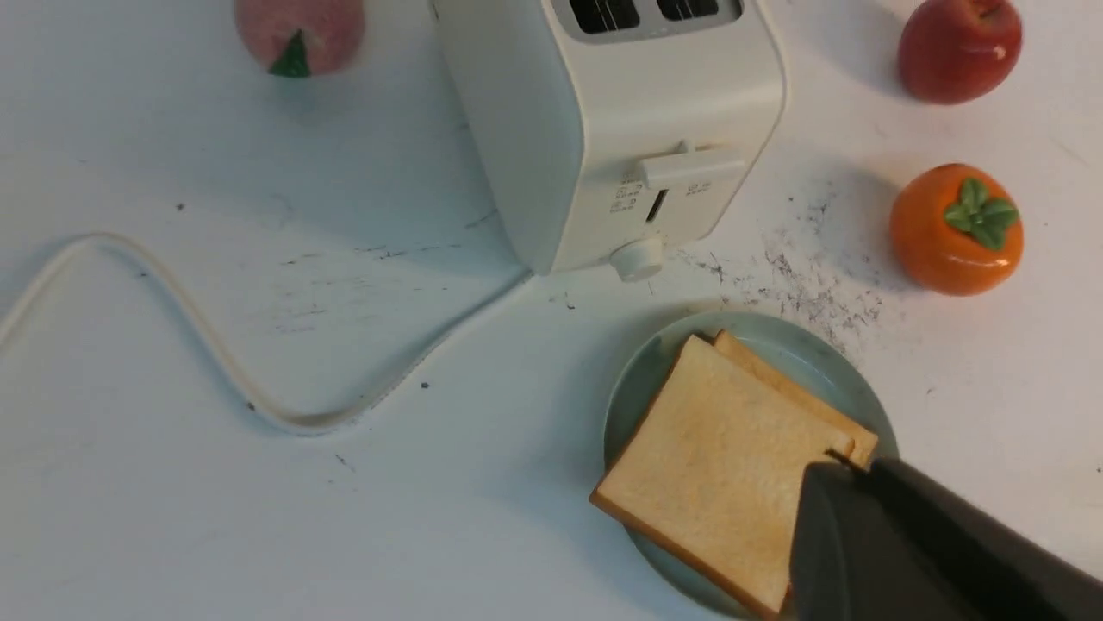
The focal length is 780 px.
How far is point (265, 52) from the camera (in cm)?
47.1
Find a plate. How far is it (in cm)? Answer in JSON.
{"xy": [787, 346], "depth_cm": 50.1}
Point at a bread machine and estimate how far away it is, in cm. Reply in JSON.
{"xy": [622, 91], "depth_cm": 34.1}
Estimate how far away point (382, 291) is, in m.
0.465
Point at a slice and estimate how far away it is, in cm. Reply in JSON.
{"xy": [699, 488], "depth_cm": 42.7}
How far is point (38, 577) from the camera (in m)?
0.377
